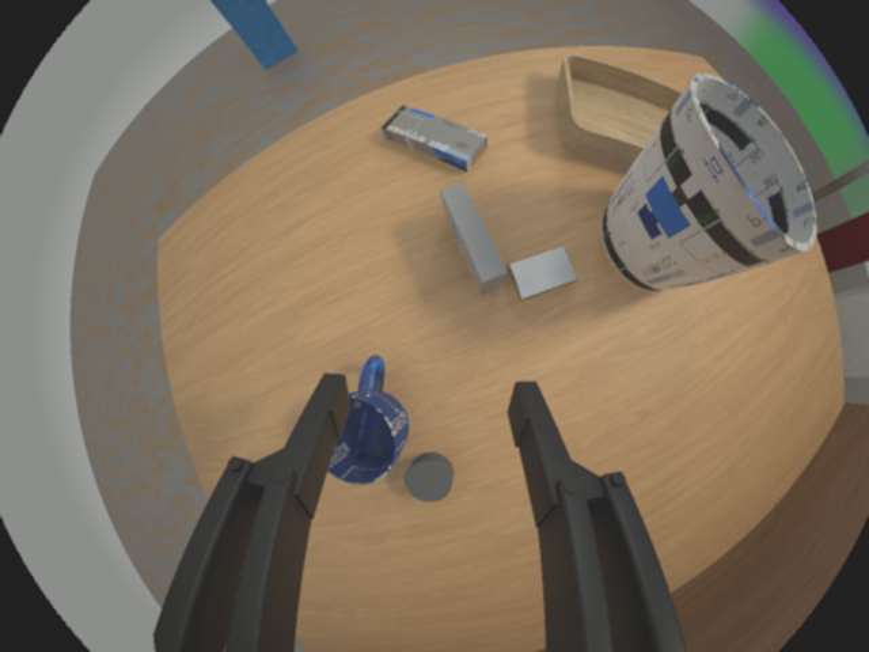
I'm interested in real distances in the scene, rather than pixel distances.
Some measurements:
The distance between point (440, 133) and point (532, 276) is 175 millimeters.
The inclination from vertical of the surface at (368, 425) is 90°.
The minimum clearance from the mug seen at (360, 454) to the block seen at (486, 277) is 98 millimeters.
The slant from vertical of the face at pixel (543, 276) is 90°.
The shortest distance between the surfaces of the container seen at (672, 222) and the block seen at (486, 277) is 110 millimeters.
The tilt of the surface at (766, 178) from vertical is 0°.
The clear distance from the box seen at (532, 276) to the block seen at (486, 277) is 12 millimeters.
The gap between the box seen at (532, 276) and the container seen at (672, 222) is 46 millimeters.
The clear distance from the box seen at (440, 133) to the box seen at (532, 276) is 109 millimeters.
